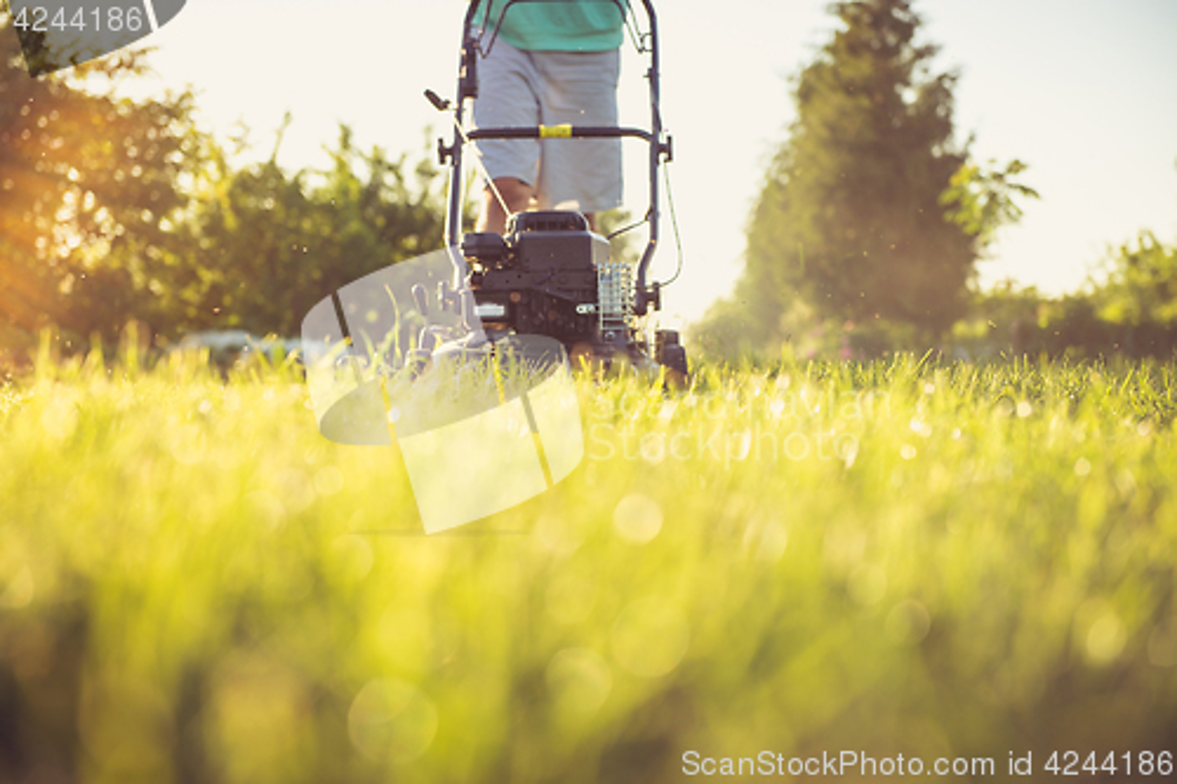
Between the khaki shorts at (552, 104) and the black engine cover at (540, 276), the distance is 2.0 feet.
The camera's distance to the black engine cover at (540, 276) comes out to 7.2 feet.
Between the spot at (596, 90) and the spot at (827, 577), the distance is 6.1 feet.
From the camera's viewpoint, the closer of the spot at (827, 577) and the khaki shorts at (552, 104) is the spot at (827, 577).
